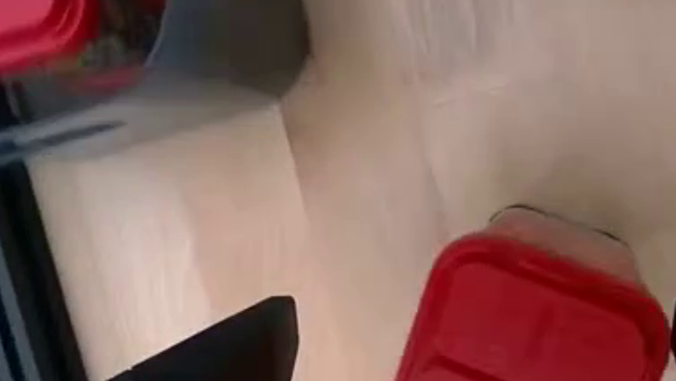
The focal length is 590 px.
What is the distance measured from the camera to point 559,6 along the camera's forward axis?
17.3 cm

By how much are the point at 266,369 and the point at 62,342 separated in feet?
0.609

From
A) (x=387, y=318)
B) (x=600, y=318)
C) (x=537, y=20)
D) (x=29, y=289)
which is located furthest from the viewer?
(x=29, y=289)

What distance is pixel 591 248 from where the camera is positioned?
12.9cm

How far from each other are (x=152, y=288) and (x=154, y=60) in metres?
0.126

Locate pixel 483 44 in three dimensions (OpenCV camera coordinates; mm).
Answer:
(46, -46, 183)

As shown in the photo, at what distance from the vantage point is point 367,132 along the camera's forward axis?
200mm

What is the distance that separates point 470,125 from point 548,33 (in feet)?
0.121

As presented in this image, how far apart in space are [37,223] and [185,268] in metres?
0.066

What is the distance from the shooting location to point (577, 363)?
10.0cm

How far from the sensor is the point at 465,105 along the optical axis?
0.612 feet

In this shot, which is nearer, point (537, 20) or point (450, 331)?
point (450, 331)

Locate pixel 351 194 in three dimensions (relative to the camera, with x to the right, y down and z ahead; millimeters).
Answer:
(5, 1, 203)

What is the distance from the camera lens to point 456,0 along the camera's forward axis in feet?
0.609

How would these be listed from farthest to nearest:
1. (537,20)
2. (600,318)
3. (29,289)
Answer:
(29,289), (537,20), (600,318)

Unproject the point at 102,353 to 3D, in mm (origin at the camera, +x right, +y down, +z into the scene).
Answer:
(-93, 65, 248)

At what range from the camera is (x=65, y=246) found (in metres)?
0.250

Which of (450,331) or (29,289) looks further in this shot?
(29,289)

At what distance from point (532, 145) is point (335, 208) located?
7.0 cm

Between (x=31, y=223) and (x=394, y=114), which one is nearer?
(x=394, y=114)

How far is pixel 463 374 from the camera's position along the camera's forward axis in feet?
0.354

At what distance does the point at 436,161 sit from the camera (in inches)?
7.53

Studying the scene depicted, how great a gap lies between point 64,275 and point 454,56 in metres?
0.176
